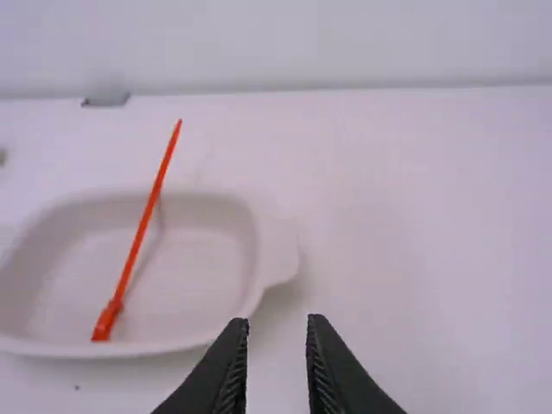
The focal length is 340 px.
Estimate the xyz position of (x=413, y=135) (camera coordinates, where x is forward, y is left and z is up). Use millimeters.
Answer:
(423, -171, 94)

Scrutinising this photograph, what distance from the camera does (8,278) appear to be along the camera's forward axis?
238 mm

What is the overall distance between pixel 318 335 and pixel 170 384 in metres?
0.175

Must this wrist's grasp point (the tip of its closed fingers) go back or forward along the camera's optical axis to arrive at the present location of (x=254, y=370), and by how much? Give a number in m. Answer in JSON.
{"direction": "forward", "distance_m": 0.125}

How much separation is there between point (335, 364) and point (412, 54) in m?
0.545

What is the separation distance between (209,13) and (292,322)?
425mm

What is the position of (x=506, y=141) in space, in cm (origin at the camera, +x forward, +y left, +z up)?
(41.2, -28.2, 8.6)

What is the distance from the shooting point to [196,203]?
0.974ft

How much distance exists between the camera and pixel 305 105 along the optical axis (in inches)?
19.04

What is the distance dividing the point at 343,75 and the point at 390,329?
0.406 meters

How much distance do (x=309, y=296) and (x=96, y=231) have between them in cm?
19.7

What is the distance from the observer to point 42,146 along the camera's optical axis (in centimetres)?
41.9

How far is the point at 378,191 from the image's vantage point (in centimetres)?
34.8

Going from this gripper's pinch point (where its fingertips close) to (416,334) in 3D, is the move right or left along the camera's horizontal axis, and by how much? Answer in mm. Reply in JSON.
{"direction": "right", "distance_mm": 97}

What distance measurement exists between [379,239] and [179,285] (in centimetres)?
17.5

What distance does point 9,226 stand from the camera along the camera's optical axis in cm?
32.0

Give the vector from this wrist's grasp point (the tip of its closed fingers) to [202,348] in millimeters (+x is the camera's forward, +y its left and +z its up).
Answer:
(130, 51, -57)

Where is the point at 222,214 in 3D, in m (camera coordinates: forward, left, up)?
(0.296, 0.047, -0.003)

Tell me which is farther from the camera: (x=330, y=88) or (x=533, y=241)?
(x=330, y=88)

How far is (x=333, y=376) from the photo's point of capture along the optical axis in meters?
0.062

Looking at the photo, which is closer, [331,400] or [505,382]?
[331,400]

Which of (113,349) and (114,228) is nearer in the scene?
(113,349)

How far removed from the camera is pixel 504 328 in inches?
9.43

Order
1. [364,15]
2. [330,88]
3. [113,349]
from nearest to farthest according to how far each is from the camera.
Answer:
1. [113,349]
2. [364,15]
3. [330,88]

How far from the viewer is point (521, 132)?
426mm

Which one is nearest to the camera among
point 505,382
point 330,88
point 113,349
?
point 113,349

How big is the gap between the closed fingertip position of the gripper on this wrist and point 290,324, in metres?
0.156
